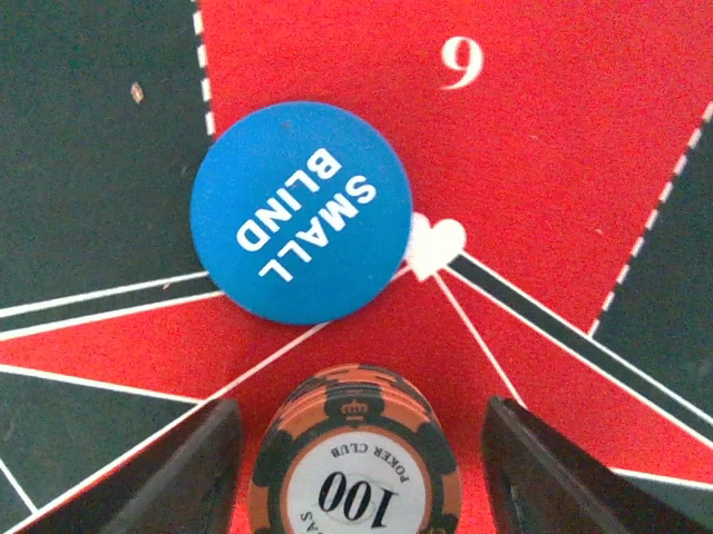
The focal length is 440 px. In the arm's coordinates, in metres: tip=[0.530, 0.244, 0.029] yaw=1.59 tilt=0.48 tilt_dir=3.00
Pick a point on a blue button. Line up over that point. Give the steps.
Blue button: pixel (301, 203)
Where the gripper would land: (361, 423)
Gap right in the picture ≈ -0.013 m
Gap up in the picture ≈ 0.048 m
Picture right, in the arm's axes = (cos(yaw), sin(yaw)) = (cos(1.59), sin(1.59)) = (-0.019, 1.000)
Picture up, in the arm's axes = (-sin(yaw), cos(yaw)) = (-1.000, -0.019)
Move = gap right * picture right + gap up * picture up = -0.013 * (-0.019, 1.000) + 0.048 * (-1.000, -0.019) = (-0.048, -0.014) m
New position = tip + move = (0.530, 0.244) + (-0.048, -0.014) = (0.482, 0.230) m
Length of the move = sqrt((-0.048)^2 + (-0.014)^2) = 0.050 m
Lined up before the move (within 0.02 m)? 0.050 >= 0.02, so no
